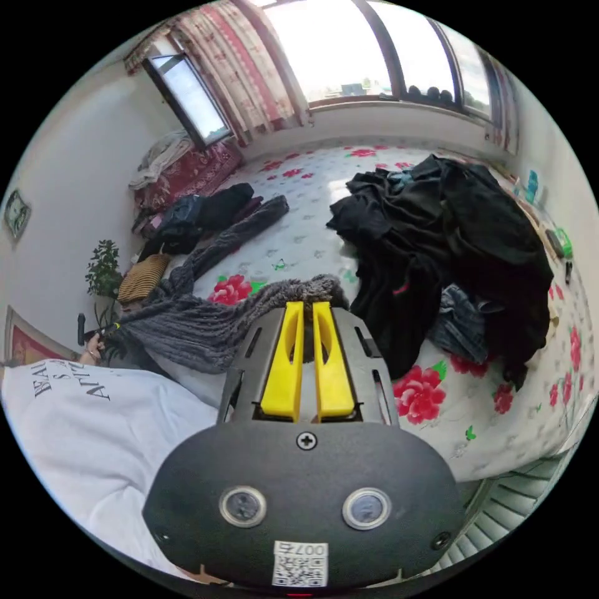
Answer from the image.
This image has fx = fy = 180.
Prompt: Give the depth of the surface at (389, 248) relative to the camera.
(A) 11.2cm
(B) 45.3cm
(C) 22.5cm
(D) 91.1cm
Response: (B)

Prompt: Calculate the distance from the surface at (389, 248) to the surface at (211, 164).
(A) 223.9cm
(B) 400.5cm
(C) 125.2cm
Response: (A)

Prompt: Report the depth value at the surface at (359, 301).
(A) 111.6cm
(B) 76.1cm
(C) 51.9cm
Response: (C)

